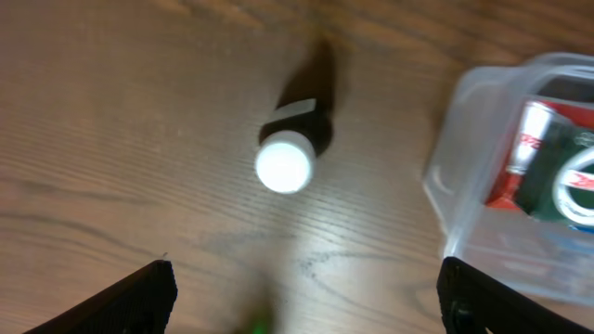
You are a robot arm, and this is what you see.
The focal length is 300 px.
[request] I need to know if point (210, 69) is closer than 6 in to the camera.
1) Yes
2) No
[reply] 2
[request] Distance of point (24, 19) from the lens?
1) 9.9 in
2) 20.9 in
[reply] 1
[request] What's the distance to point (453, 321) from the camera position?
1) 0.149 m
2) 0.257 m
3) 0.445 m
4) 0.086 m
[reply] 4
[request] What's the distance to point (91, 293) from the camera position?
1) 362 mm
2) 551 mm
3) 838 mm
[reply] 1
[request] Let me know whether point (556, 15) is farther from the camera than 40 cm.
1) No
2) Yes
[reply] 1
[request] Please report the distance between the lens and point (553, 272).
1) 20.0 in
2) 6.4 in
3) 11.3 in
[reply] 3
